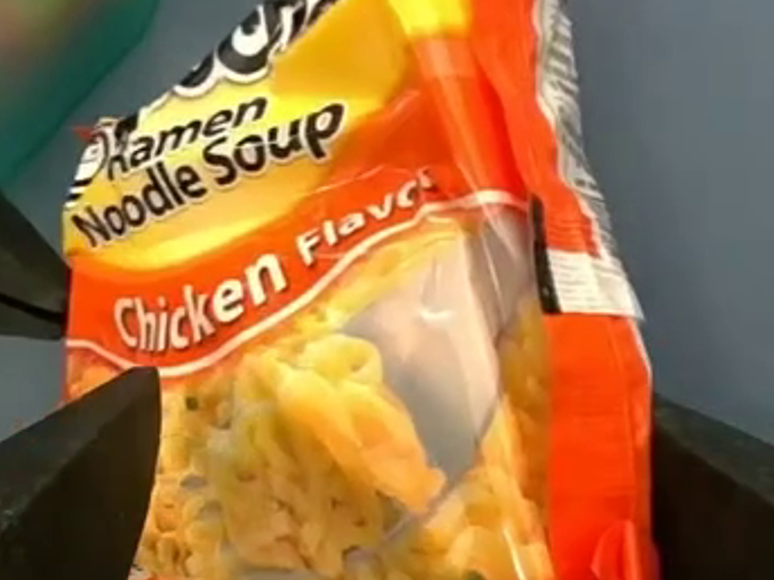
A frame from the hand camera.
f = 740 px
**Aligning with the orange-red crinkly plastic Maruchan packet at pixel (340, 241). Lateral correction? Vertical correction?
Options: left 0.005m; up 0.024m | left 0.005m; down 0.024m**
left 0.005m; up 0.024m

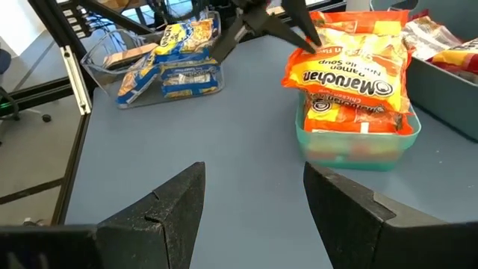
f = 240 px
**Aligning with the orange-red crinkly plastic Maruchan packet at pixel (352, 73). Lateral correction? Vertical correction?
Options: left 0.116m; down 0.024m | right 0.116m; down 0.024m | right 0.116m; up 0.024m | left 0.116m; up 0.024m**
right 0.116m; up 0.024m

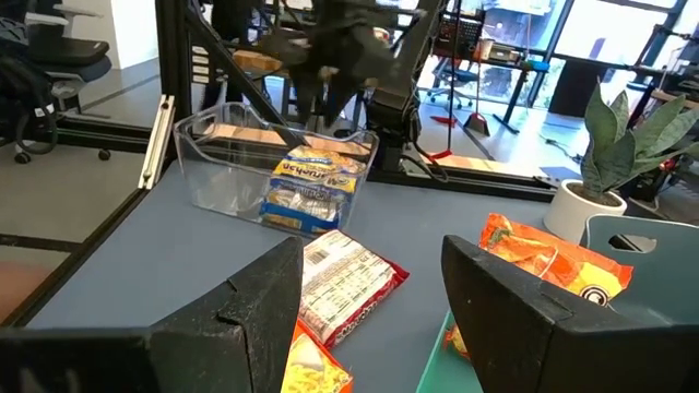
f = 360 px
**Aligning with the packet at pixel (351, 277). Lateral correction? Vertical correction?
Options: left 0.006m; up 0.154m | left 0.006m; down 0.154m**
left 0.006m; down 0.154m

